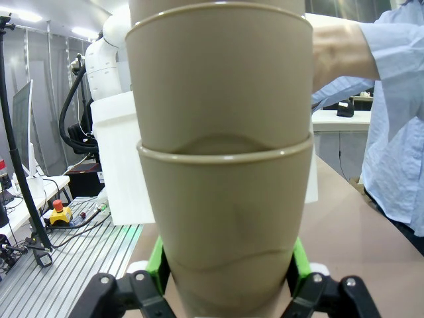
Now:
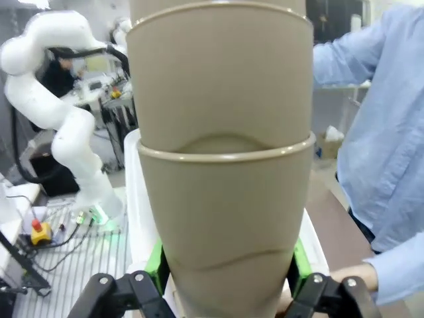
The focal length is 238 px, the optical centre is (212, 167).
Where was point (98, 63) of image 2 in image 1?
hidden
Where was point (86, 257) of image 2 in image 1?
[98, 241]
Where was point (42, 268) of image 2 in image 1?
[51, 244]
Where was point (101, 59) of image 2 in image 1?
hidden
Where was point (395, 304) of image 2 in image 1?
out of view
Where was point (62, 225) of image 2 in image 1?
[83, 213]
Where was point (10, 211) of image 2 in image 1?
[37, 188]
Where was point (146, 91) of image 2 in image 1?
on the gripper
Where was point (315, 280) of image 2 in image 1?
on the gripper
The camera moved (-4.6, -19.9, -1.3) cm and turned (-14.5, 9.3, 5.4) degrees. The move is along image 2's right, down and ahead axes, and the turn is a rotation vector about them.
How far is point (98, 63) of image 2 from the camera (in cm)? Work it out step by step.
In image 1: hidden, so can't triangulate
Depth: about 263.5 cm
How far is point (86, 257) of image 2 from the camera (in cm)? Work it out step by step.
In image 1: (98, 241)
Lens distortion: too large to triangulate
Depth: about 70.1 cm
